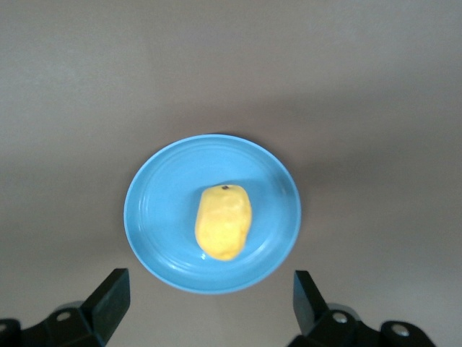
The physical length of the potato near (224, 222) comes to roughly 0.084 meters.
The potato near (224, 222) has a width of 0.056 meters.
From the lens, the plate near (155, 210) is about 0.323 meters away.
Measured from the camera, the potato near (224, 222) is 0.289 meters away.
